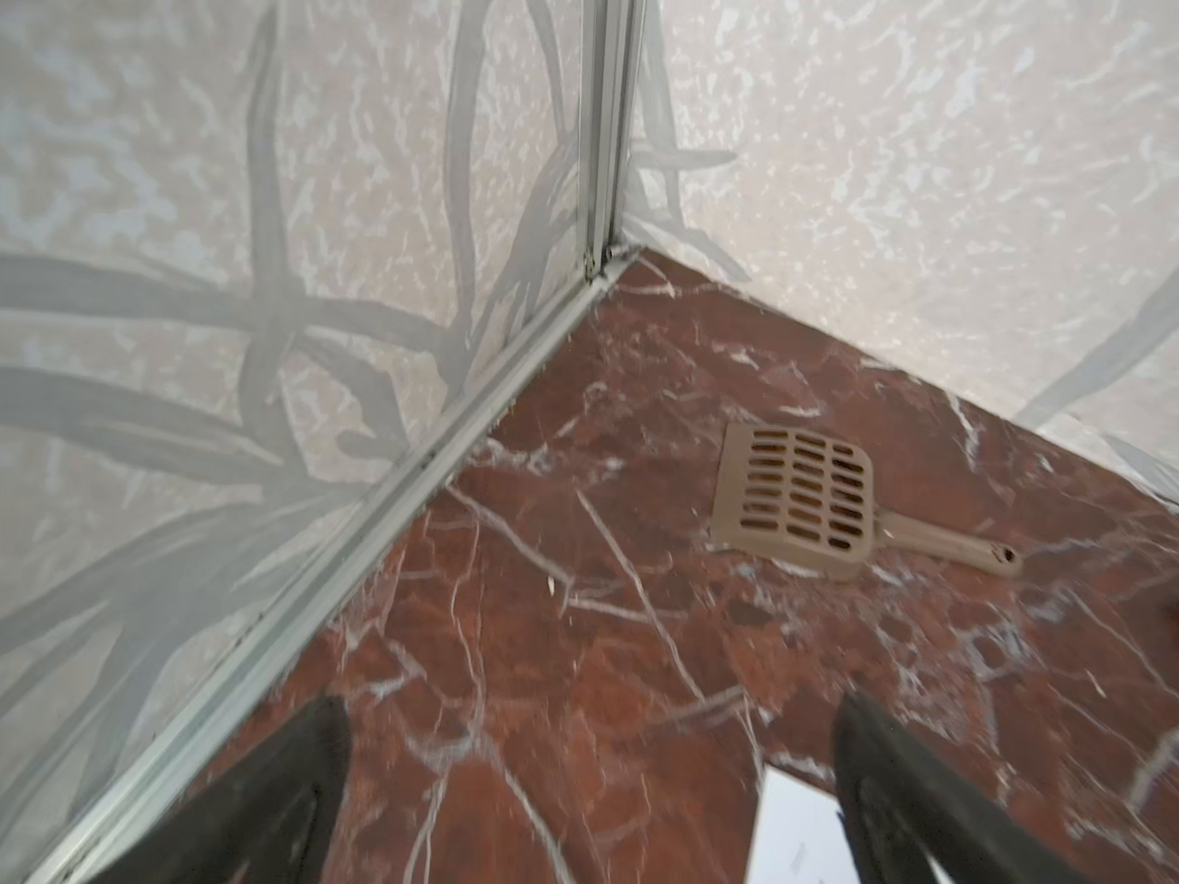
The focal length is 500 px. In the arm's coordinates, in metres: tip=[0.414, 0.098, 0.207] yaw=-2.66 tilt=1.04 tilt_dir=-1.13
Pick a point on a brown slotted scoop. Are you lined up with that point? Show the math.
Brown slotted scoop: pixel (796, 510)
Where the gripper would land if lowered straight down: (564, 755)
Offset right in the image ≈ 0.143 m
Offset up in the image ≈ 0.123 m
Image right, in the arm's axes = (cos(yaw), sin(yaw)) = (cos(-2.66), sin(-2.66)) = (-0.886, -0.463)
Image up, in the arm's axes = (-sin(yaw), cos(yaw)) = (0.463, -0.886)
Move = offset right × image right + offset up × image up = 0.143 × (-0.886, -0.463) + 0.123 × (0.463, -0.886) = (-0.070, -0.175) m
Goal = tip + move = (0.414, 0.098) + (-0.070, -0.175) = (0.344, -0.077) m
Length of the move = √((-0.070)² + (-0.175)²) = 0.188 m
Lined up (within 0.02 m)? 0.188 ≥ 0.02, so no
